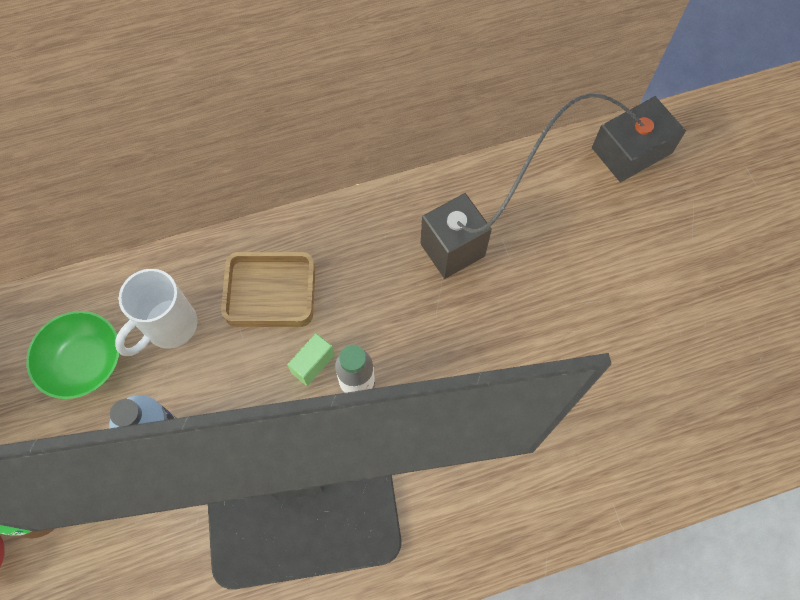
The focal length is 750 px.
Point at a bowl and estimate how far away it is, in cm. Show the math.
Pixel: (72, 355)
Endpoints: (27, 355), (118, 355)
Size in pixels = 118 - 27 = 91 px
Real size ≈ 10.9 cm
Depth = focal length · real size / size in pixels = 750 · 10.9 / 91 = 89.8 cm
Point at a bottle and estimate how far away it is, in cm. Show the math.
Pixel: (354, 369)
Endpoints: (336, 370), (372, 365)
Size in pixels = √((372 - 336)² + (370 - 365)²) = 36 px
Real size ≈ 4.3 cm
Depth = focal length · real size / size in pixels = 750 · 4.3 / 36 = 89.6 cm
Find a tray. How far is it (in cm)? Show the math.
Pixel: (268, 289)
Endpoints: (223, 289), (313, 289)
Size in pixels = 313 - 223 = 90 px
Real size ≈ 11.8 cm
Depth = focal length · real size / size in pixels = 750 · 11.8 / 90 = 98.3 cm
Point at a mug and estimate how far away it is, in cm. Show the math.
Pixel: (150, 303)
Endpoints: (145, 269), (158, 346)
Size in pixels = √((158 - 145)² + (346 - 269)²) = 78 px
Real size ≈ 10.1 cm
Depth = focal length · real size / size in pixels = 750 · 10.1 / 78 = 97.1 cm
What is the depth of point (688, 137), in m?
1.09
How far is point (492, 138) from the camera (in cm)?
161.5
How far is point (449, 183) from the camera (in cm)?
106.1
